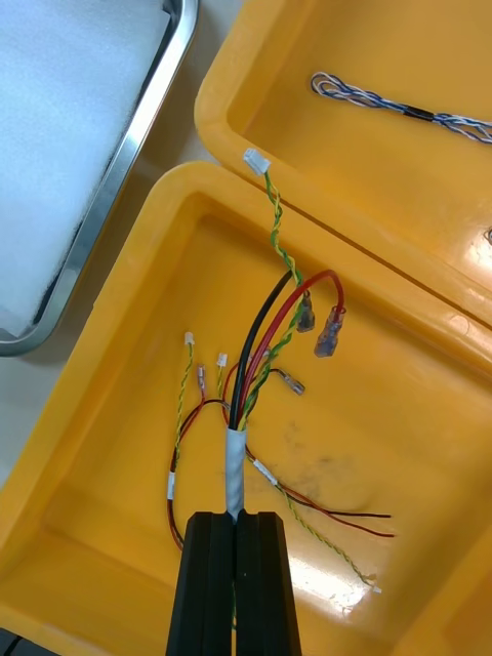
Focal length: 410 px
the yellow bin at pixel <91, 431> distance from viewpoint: 291 millimeters
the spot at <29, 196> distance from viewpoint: 257 millimeters
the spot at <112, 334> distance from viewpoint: 213 millimeters
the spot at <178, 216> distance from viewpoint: 206 millimeters
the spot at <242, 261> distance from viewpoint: 267 millimeters
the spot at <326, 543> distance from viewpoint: 306 millimeters
